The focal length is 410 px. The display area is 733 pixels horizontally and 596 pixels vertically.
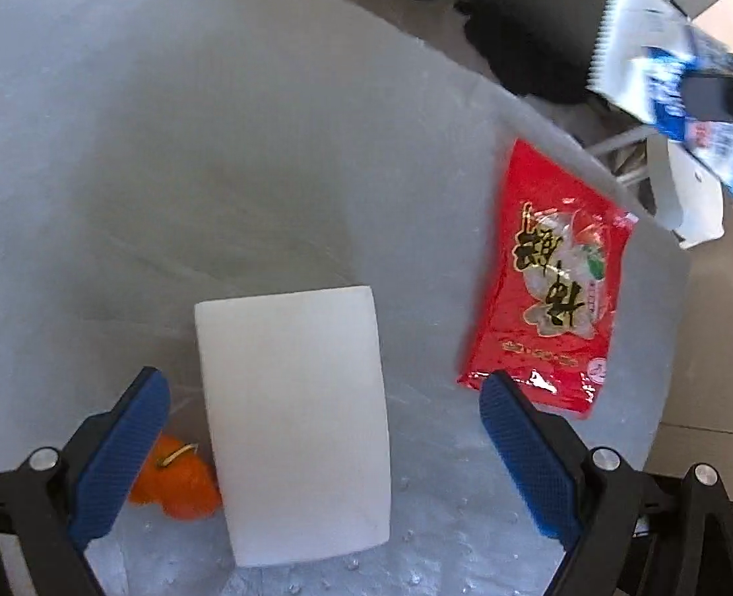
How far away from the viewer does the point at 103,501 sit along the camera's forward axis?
0.063 m

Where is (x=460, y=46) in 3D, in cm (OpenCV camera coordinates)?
(30.5, -75.1, 104.2)

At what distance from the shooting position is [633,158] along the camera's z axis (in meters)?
1.011

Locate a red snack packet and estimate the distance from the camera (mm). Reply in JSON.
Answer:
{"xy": [556, 282], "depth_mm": 175}

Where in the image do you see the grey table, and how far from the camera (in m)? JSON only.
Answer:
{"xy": [68, 156], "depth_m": 0.133}

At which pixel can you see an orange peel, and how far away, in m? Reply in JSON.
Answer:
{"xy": [177, 480], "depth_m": 0.115}

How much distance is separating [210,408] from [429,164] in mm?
134

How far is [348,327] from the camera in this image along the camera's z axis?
13.4 cm

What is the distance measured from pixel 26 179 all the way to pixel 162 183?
69 millimetres

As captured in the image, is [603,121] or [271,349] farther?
[603,121]

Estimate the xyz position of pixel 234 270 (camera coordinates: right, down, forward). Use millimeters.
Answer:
(-50, -10, 149)

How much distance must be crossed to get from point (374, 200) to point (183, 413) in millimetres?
114

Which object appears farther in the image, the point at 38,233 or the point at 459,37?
the point at 459,37

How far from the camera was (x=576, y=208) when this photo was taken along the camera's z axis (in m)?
0.186

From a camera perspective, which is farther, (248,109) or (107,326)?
(248,109)

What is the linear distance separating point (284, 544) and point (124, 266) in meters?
0.121

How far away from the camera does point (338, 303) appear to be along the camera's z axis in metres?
0.133

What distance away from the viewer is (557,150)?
0.634ft

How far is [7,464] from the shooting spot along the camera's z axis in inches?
4.50

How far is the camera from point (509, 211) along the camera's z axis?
17.7 cm

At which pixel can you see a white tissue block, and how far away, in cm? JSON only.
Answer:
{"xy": [295, 420], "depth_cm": 12.6}
